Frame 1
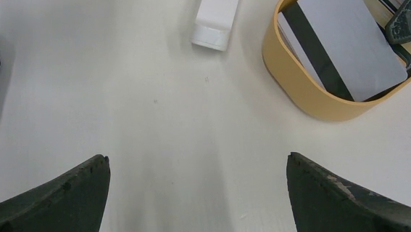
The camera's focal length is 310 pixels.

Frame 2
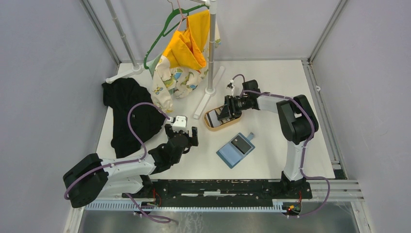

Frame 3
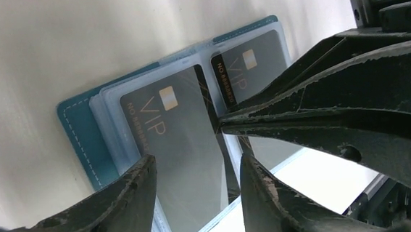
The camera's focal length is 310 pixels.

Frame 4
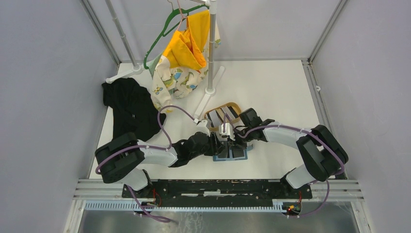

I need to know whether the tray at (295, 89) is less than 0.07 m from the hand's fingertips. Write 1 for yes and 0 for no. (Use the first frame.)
0
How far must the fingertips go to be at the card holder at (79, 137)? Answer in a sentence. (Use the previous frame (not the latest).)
Distance from the claw tips to the card holder at (79, 137) is estimated at 0.055 m.
